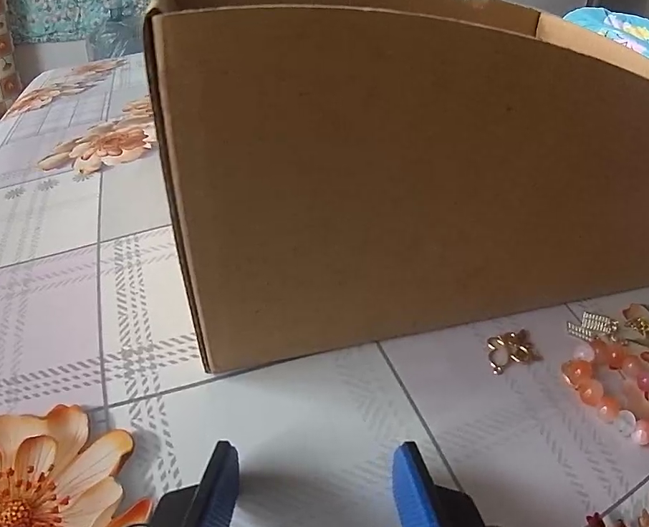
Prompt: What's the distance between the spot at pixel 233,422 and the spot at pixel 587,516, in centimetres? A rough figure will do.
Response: 12 centimetres

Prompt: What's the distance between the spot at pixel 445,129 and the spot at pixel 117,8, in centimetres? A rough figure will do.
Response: 205 centimetres

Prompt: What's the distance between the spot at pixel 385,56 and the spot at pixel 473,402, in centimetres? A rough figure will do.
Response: 11 centimetres

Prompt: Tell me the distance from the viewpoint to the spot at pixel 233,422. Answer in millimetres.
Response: 130 millimetres

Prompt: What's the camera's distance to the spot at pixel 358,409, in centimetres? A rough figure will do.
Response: 14 centimetres

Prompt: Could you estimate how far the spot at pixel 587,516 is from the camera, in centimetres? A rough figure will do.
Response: 11 centimetres

